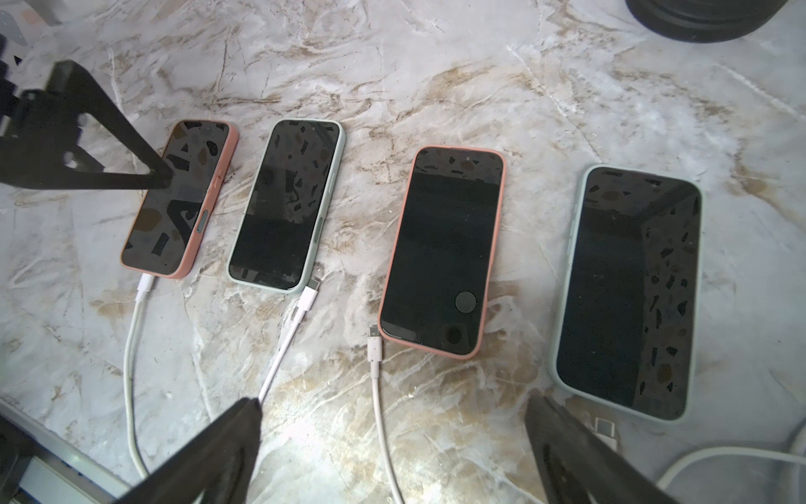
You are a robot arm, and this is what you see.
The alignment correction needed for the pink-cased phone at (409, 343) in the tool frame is 0.008 m to the right and 0.054 m down.
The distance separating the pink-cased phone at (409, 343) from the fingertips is 0.101 m.
